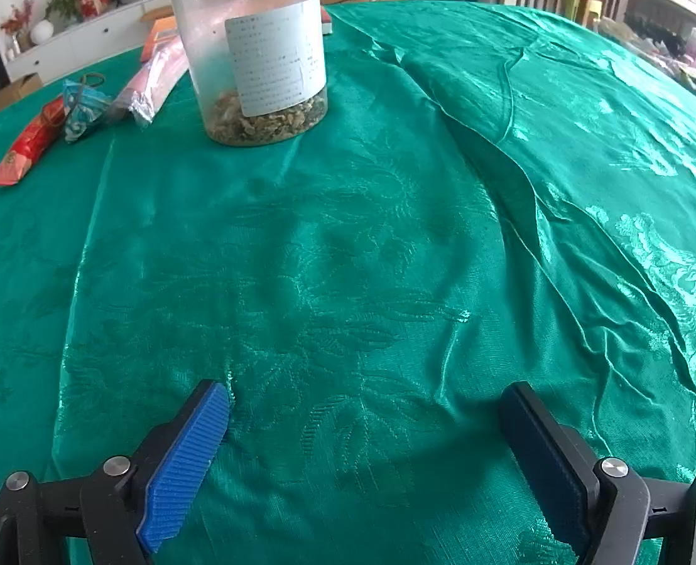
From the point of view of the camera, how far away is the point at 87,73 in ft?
1.23

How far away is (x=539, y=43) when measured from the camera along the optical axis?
0.35 meters

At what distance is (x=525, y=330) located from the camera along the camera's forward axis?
12.9 cm

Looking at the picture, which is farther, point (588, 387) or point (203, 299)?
point (203, 299)

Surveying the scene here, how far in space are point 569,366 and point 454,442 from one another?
0.05m

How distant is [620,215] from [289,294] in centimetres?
17.2

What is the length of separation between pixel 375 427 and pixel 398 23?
440mm

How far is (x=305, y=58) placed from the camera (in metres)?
0.18

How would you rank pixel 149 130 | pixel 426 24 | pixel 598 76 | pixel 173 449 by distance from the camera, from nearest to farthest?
pixel 173 449, pixel 149 130, pixel 598 76, pixel 426 24

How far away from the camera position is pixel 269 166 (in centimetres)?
19.7

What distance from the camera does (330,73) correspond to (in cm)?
27.5

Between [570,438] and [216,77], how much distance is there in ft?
0.72

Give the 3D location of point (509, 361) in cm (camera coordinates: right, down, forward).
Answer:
(5.5, 2.7, 12.2)

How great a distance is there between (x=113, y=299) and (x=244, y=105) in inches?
4.77

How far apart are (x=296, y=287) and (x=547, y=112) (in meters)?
0.22

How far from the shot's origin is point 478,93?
0.24 meters

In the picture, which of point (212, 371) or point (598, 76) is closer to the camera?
point (212, 371)

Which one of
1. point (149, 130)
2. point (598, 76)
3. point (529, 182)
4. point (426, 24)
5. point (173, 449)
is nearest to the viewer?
point (173, 449)

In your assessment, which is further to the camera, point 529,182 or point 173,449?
point 529,182

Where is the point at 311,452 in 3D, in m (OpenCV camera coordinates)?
(-0.011, 0.051, 0.108)

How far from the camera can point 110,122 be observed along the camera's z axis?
0.811ft

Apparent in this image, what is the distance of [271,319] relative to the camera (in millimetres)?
138

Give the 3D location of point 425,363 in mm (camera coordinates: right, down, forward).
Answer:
(25, 27, 124)
